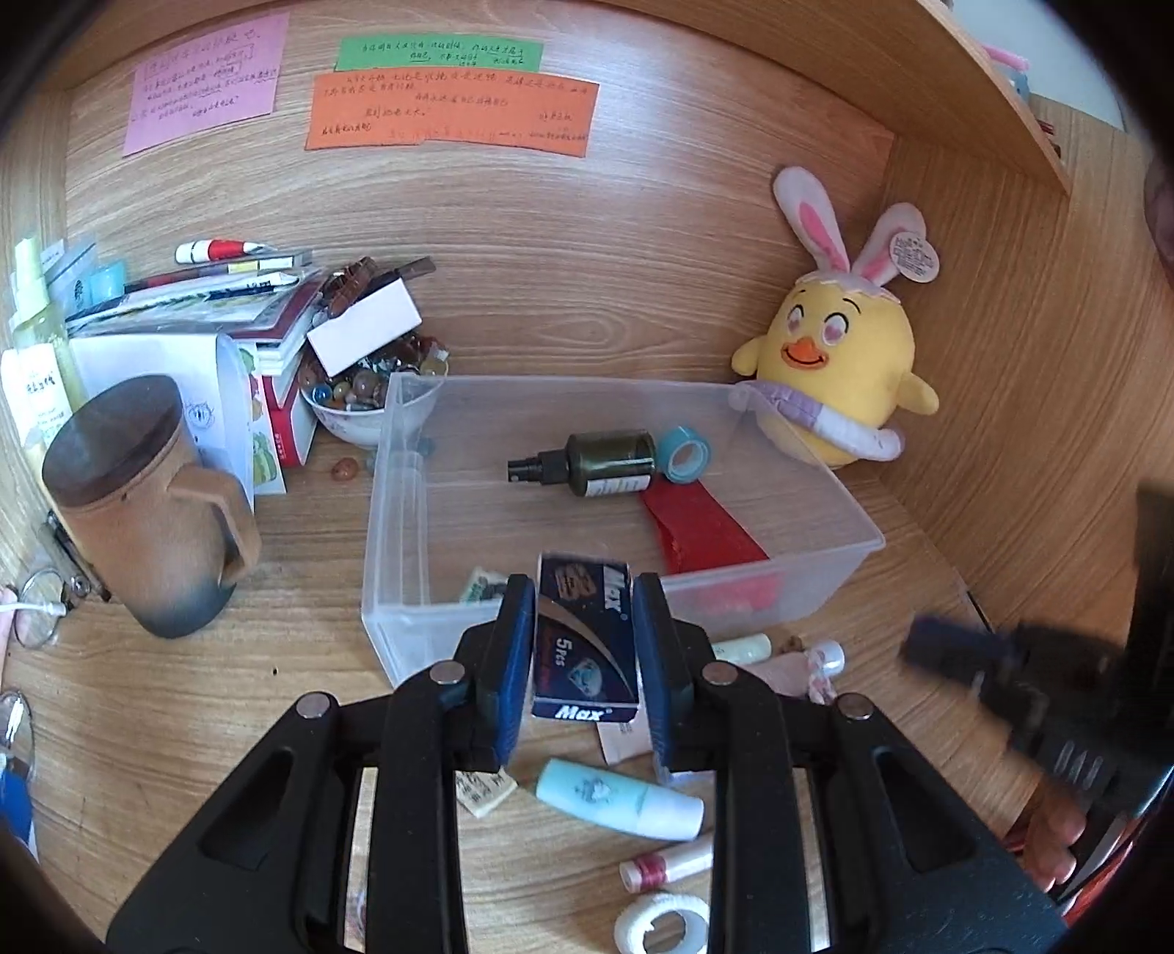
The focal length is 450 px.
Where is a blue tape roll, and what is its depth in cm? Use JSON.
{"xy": [682, 453], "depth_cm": 32.7}
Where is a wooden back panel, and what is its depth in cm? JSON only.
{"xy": [587, 243], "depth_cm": 33.3}
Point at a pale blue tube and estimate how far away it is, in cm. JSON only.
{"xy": [618, 800], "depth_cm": 15.2}
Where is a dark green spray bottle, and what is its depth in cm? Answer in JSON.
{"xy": [599, 463], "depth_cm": 28.3}
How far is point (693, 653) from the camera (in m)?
0.085
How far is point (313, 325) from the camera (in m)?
0.246
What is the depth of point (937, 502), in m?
0.337
